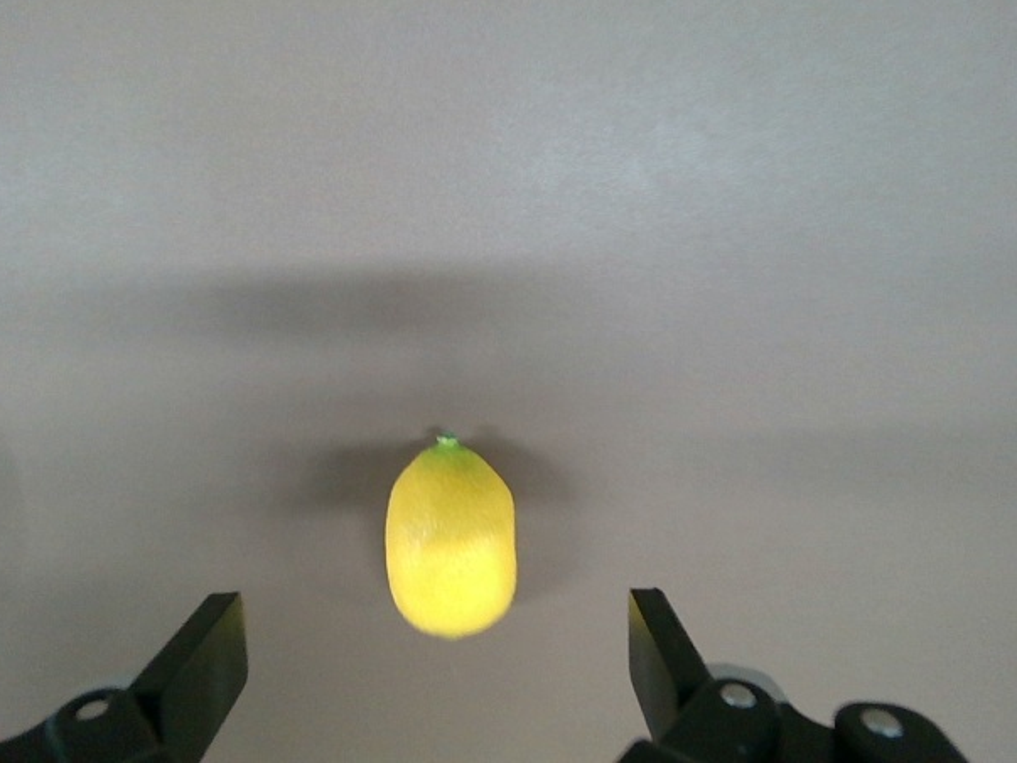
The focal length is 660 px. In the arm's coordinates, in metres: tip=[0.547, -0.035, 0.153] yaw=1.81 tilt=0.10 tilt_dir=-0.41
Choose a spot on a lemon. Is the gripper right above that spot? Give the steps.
Lemon: pixel (449, 535)
Spot straight below the gripper: (475, 421)
Gap right in the picture ≈ -0.008 m
Gap up in the picture ≈ -0.032 m
Picture right, in the arm's axes = (cos(yaw), sin(yaw)) = (cos(1.81), sin(1.81)) = (-0.237, 0.972)
Picture up, in the arm's axes = (-sin(yaw), cos(yaw)) = (-0.972, -0.237)
Move = gap right × picture right + gap up × picture up = -0.008 × (-0.237, 0.972) + (-0.032) × (-0.972, -0.237) = (0.033, 0.000) m
Goal = tip + move = (0.547, -0.035) + (0.033, 0.000) = (0.580, -0.035) m
Distance to move = √(0.033² + 0.000²) = 0.033 m
Lined up (within 0.02 m)? 0.033 ≥ 0.02, so no
